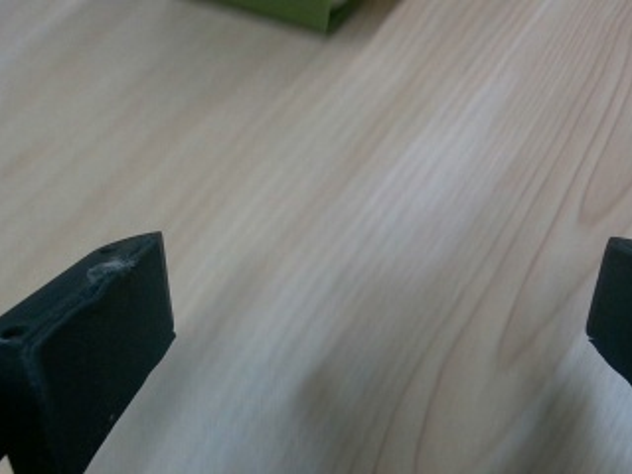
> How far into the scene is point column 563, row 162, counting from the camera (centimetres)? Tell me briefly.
Point column 563, row 162 appears at a camera distance of 13.2 centimetres.
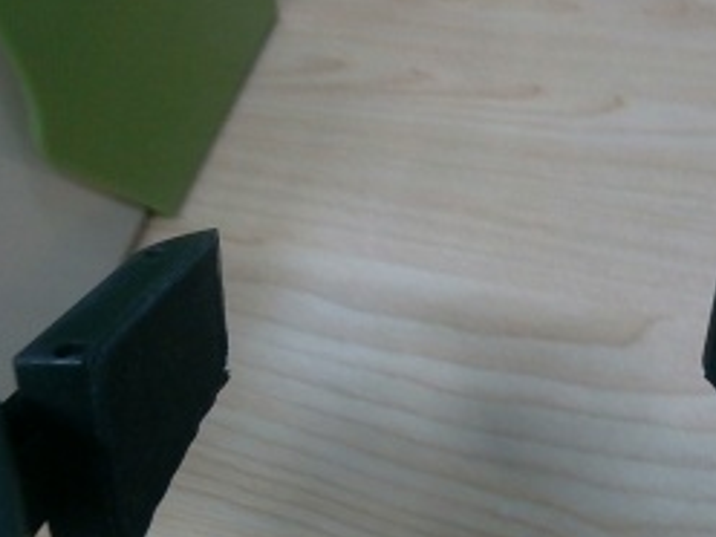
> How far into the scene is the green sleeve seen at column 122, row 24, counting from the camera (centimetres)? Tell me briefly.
The green sleeve seen at column 122, row 24 appears at a camera distance of 18.1 centimetres.
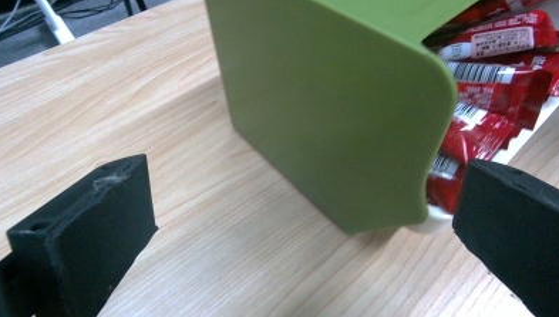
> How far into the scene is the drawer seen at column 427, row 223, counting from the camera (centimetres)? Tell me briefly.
The drawer seen at column 427, row 223 appears at a camera distance of 13.1 centimetres.
